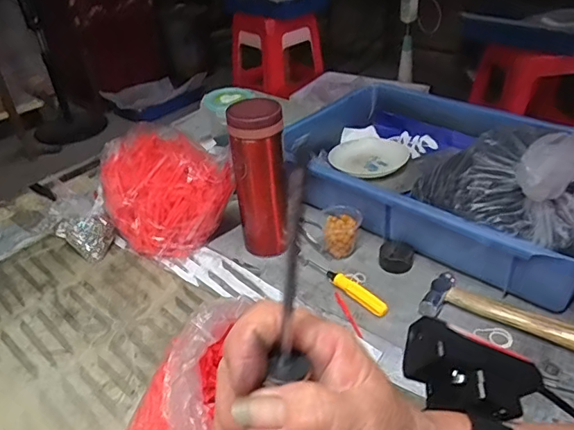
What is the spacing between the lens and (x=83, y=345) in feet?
1.656

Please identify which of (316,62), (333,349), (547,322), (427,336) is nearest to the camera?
(333,349)

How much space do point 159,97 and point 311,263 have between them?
233.1cm

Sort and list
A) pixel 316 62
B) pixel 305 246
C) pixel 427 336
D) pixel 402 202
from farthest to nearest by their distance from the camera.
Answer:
pixel 316 62 → pixel 305 246 → pixel 402 202 → pixel 427 336

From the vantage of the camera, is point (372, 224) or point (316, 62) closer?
point (372, 224)

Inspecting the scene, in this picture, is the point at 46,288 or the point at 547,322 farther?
the point at 46,288

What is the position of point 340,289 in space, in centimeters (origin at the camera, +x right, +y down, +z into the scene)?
(6.0, 8.4, 55.2)

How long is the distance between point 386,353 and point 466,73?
213.2cm

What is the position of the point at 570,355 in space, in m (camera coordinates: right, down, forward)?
(0.259, 0.128, 0.456)

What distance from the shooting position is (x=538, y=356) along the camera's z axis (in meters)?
0.462

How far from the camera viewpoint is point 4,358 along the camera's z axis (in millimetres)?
490

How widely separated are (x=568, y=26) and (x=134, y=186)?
5.500ft

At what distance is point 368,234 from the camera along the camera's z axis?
0.630 metres

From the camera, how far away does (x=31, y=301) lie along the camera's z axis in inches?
21.87

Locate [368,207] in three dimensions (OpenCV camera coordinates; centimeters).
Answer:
(9.9, -1.0, 60.6)

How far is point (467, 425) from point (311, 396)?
9.7cm

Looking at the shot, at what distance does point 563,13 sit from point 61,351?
75.90 inches

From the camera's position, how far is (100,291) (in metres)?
0.571

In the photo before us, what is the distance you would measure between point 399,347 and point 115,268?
13.79 inches

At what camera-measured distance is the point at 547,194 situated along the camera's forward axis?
0.480 metres

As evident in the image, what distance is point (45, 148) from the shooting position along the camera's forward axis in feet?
7.219

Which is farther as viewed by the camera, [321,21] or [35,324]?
[321,21]

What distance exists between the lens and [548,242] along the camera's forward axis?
48.1 cm
